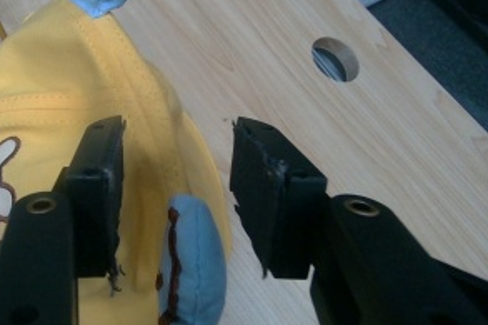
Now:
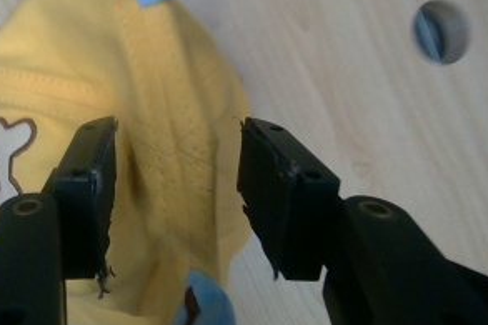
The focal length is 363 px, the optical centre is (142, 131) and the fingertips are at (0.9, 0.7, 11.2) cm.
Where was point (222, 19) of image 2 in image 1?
[163, 71]
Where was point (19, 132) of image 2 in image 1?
[4, 148]
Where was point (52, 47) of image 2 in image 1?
[27, 74]
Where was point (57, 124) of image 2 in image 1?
[39, 132]
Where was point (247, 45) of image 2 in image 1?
[188, 88]
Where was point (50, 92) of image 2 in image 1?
[30, 105]
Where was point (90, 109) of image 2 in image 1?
[66, 111]
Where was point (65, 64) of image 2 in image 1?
[38, 84]
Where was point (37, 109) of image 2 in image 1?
[20, 124]
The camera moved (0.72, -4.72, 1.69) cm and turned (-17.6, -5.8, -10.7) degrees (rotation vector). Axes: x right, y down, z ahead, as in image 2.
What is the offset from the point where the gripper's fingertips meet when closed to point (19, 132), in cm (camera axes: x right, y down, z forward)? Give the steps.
In image 1: (4, 148)
Lens distortion: small
With the camera's turn undone = (4, 148) rotated by (17.6, 5.8, 10.7) degrees = (49, 13)
Shift in y = 13 - 132 = -119 px
Pixels from centre = 13 - 131 = -118 px
Depth = (focal length * move down - pixels from centre * move ahead) / shift = (363 * (-4.72) - (-118) * 1.69) / (-119) = (-1713.36 - (-199.42)) / (-119) = -1513.94 / (-119) = 12.7 cm
Right of the camera = (x - centre x) * depth / focal length = (19 - 142) * 12.7 / 363 = -4.3 cm
Down from the camera = (y - centre y) * depth / focal length = (132 - 131) * 12.7 / 363 = 0.0 cm
From the fingertips = (right, down, depth) - fingertips = (-4.3, 0.0, 12.7) - (0.9, 0.7, 11.2) = (-5.2, -0.7, 1.5) cm
Would closing now pinch that exact spot? no
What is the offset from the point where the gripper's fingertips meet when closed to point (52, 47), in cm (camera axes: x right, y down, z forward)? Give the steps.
In image 1: (27, 74)
Lens distortion: small
With the camera's turn undone = (27, 74) rotated by (17.6, 5.8, 10.7) degrees = (80, -66)
Shift in y = -66 - 47 = -113 px
Pixels from centre = -66 - 131 = -197 px
Depth = (focal length * move down - pixels from centre * move ahead) / shift = (363 * (-4.72) - (-197) * 1.69) / (-113) = (-1713.36 - (-332.93)) / (-113) = -1380.43 / (-113) = 12.2 cm
Right of the camera = (x - centre x) * depth / focal length = (52 - 142) * 12.2 / 363 = -3.0 cm
Down from the camera = (y - centre y) * depth / focal length = (47 - 131) * 12.2 / 363 = -2.8 cm
From the fingertips = (right, down, depth) - fingertips = (-3.0, -2.8, 12.2) - (0.9, 0.7, 11.2) = (-3.9, -3.5, 1.0) cm
Would closing now pinch that exact spot? no
